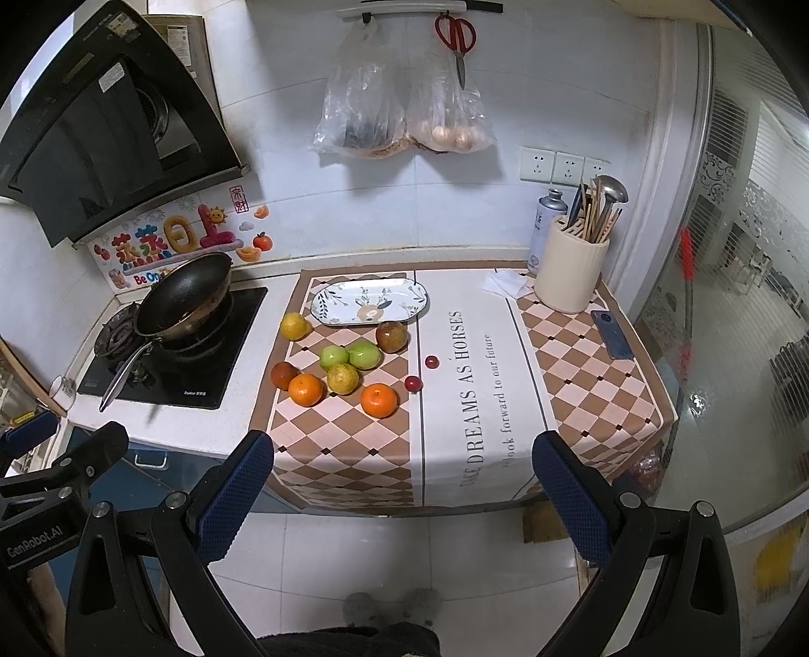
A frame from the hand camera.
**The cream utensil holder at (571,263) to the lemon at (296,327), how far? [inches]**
25.1 inches.

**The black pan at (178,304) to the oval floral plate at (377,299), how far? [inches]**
22.9 inches.

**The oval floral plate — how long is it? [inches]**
11.1 inches.

